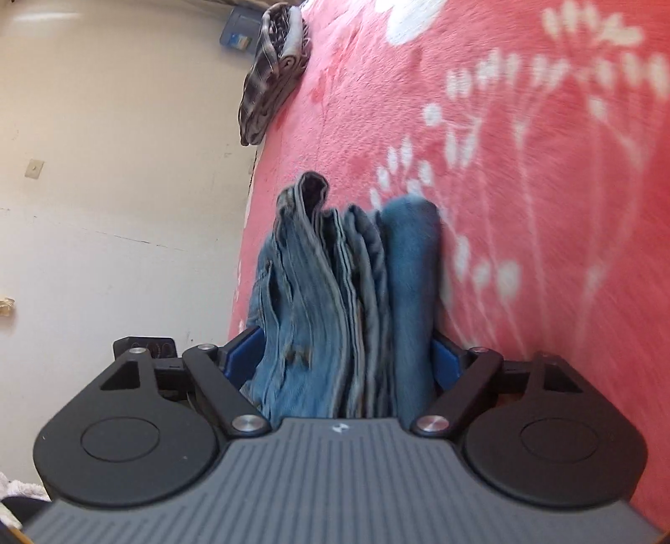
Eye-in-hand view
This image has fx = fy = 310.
Q: Please compute the straight-line distance between the spot at pixel (591, 275) and the spot at pixel (369, 94).
a. 14 cm b. 23 cm
A: b
Q: Estimate how far from the lens the spot at pixel (466, 69) is.
a. 26 cm b. 15 cm
A: b
Q: Measure how much further back the spot at pixel (131, 331) is relative to the spot at pixel (369, 94).
a. 78 cm b. 54 cm
A: a
Q: Which of the spot at pixel (192, 80) and the spot at pixel (596, 152) is at the front, depth-wise?
a. the spot at pixel (192, 80) b. the spot at pixel (596, 152)
A: b
Q: Estimate how far from the lens the spot at pixel (591, 275) is.
a. 8 cm b. 15 cm
A: a
Q: From the camera's point of view, is the spot at pixel (183, 378) more than 20 cm away?
a. Yes b. No
A: b
Q: Could you work out the distance between the spot at pixel (131, 331) and the spot at pixel (192, 80)?
a. 125 cm b. 359 cm c. 212 cm
A: a
